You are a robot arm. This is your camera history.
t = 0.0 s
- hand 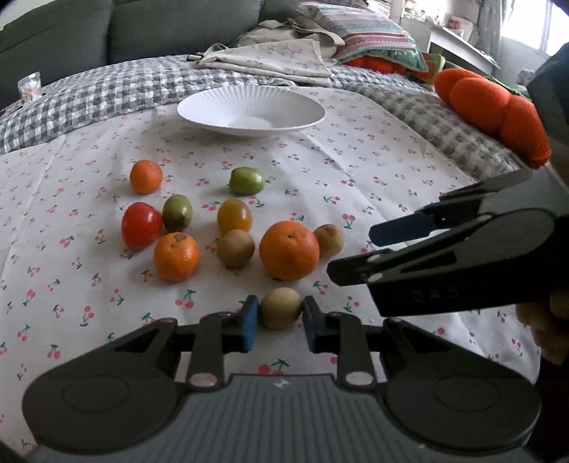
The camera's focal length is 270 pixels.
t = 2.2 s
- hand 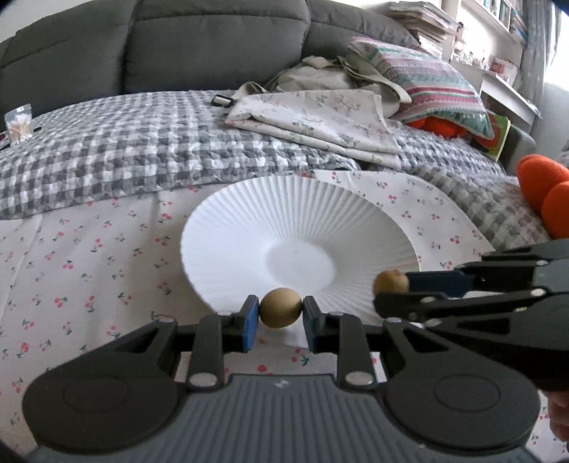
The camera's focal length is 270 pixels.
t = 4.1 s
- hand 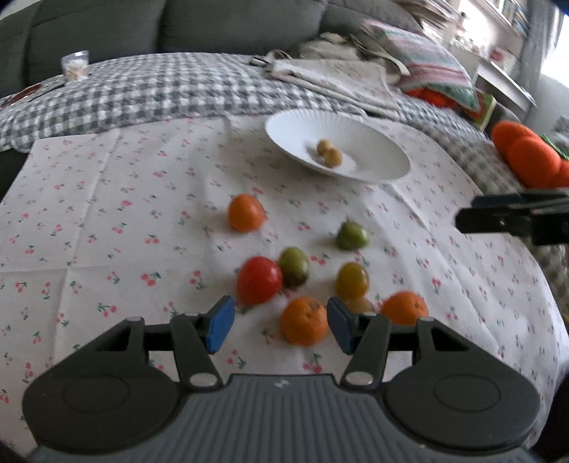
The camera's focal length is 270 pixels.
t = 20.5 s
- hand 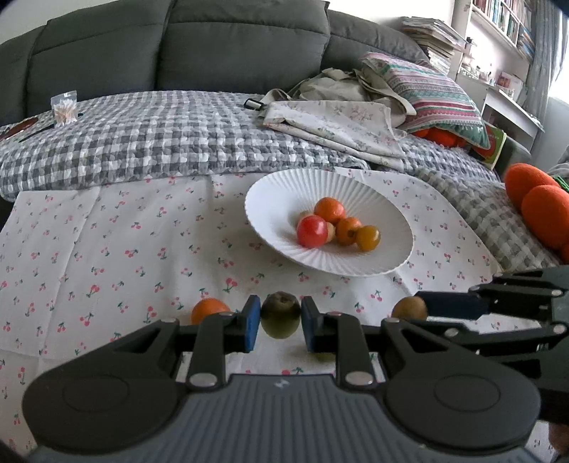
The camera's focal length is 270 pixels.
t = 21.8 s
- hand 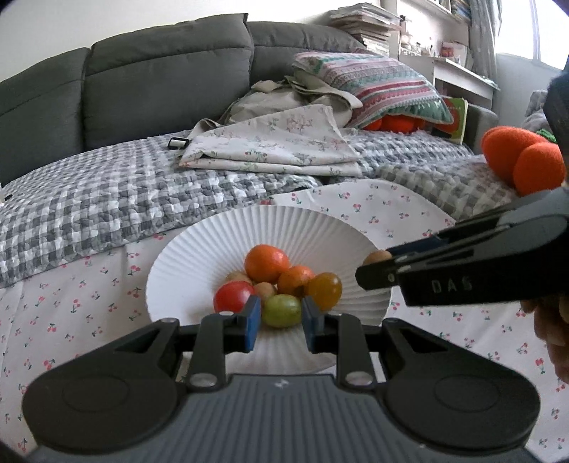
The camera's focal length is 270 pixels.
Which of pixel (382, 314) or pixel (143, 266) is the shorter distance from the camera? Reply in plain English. That's pixel (382, 314).
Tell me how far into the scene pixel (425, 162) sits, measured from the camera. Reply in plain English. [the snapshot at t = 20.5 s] It's about 55.5 centimeters away.
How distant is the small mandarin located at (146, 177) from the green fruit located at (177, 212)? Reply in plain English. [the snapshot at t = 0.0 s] Looks like 7.0 centimeters.
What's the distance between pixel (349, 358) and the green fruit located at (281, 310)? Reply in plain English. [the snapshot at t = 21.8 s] It's about 12.9 centimeters.
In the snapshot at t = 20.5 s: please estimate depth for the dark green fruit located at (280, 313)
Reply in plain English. The depth is 13.9 centimeters.
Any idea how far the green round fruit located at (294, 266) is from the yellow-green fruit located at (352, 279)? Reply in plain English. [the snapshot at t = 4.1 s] Somewhere around 4.9 centimeters.
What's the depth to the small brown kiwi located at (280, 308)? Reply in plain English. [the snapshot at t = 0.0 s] Roughly 14.2 centimeters.
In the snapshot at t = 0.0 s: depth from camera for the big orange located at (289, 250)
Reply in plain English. Looks like 17.4 centimeters.
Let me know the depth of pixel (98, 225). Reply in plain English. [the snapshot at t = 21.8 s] 30.1 centimeters from the camera.
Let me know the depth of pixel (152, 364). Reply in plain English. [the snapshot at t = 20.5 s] 6.3 centimeters, roughly.
